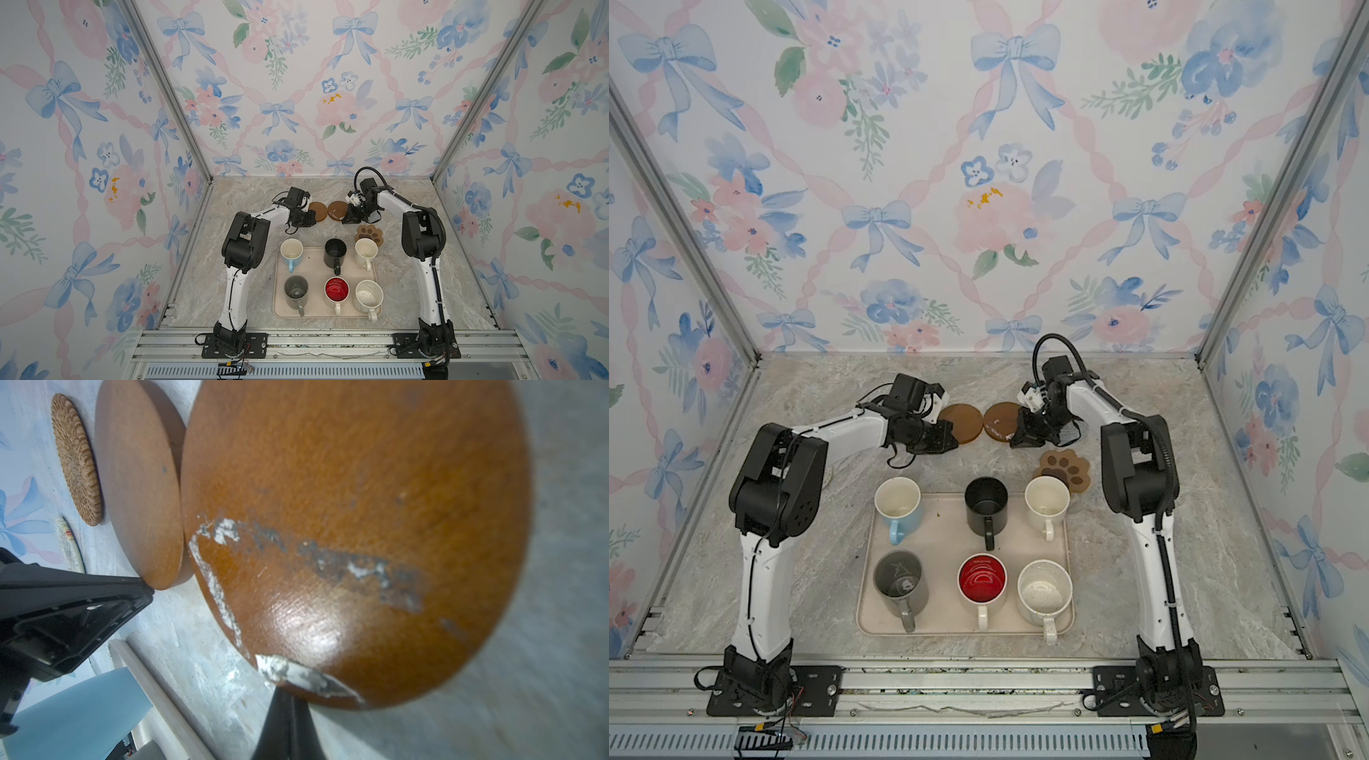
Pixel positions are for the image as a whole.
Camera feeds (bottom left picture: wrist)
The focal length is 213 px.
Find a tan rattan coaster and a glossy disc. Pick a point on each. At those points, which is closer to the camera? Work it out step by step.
Tan rattan coaster: pixel (75, 458), depth ≈ 19.8 cm
Glossy disc: pixel (356, 527), depth ≈ 5.0 cm
Compare the depths: 5.0 < 19.8
Closer: glossy disc
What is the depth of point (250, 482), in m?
0.07
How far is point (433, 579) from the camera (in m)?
0.04
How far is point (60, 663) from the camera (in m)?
0.14
